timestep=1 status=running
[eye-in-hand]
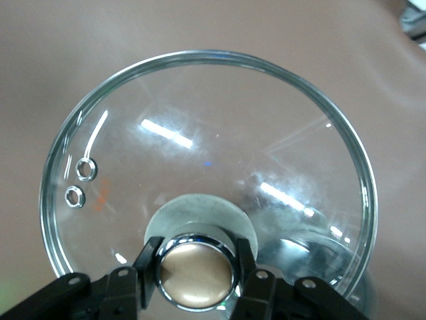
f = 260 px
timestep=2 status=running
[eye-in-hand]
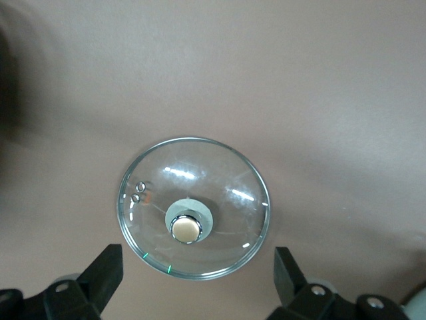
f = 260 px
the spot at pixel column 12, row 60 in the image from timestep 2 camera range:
370 mm.
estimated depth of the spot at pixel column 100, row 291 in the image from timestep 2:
122 mm.
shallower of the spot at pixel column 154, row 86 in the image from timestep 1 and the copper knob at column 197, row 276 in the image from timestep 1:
The copper knob at column 197, row 276 in the image from timestep 1.
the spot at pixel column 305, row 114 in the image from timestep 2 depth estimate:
371 mm.
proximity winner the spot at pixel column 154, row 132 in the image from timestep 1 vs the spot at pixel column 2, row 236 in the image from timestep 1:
The spot at pixel column 154, row 132 in the image from timestep 1.
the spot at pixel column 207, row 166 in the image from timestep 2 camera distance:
394 mm.
